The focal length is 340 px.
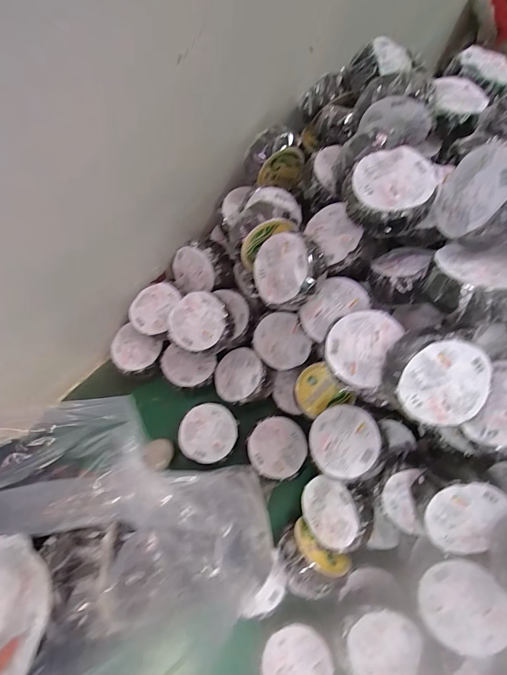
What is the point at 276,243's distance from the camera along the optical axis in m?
0.793

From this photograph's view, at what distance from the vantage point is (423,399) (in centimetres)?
61.2

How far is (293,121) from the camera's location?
1.019m

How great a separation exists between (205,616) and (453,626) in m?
0.500

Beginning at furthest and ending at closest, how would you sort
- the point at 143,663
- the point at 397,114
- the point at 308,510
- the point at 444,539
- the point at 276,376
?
the point at 276,376 > the point at 308,510 > the point at 397,114 > the point at 444,539 > the point at 143,663

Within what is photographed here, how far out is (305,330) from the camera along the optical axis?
84.5 cm

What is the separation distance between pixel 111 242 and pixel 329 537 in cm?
88.7

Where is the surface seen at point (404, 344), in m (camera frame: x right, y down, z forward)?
(0.274, 0.012, 0.620)

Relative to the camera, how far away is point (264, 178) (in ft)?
3.145

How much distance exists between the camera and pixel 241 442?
0.959 meters

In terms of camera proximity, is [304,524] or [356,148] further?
[304,524]

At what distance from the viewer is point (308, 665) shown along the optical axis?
78.1cm

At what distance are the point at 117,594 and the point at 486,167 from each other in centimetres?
92.0

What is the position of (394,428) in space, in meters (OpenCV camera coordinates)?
(0.352, 0.227, 0.853)

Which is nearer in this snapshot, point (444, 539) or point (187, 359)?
point (444, 539)

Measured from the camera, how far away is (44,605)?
0.464 meters

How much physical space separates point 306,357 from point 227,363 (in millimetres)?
244

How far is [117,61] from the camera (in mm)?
450

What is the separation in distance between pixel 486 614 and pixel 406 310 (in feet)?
2.040

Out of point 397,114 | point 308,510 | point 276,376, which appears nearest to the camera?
point 397,114

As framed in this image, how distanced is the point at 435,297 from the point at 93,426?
83.0 centimetres

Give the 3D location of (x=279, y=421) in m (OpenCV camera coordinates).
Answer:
(0.074, 0.241, 0.984)

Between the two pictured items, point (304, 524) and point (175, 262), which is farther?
point (175, 262)
